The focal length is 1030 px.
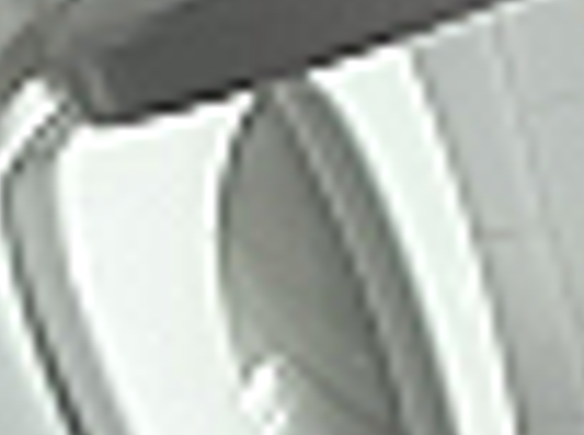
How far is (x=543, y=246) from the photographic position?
2.147ft

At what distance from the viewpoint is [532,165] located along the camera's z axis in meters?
0.64

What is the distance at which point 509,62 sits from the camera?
62.2 cm

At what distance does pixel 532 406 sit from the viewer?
0.70m

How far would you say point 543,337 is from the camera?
0.68m

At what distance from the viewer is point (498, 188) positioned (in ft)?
2.14
